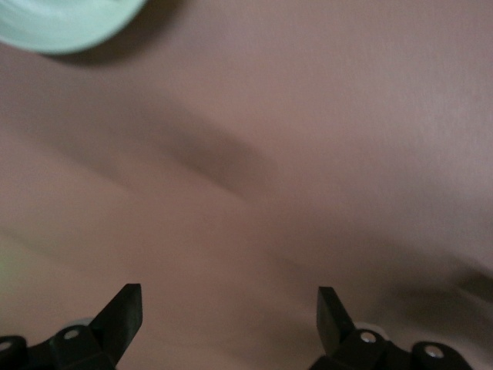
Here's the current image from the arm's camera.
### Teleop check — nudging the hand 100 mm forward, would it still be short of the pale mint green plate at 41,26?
No.

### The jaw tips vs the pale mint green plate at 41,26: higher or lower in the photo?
Lower.

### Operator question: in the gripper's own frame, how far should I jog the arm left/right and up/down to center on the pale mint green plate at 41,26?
Left 13.8 cm; up 17.3 cm.

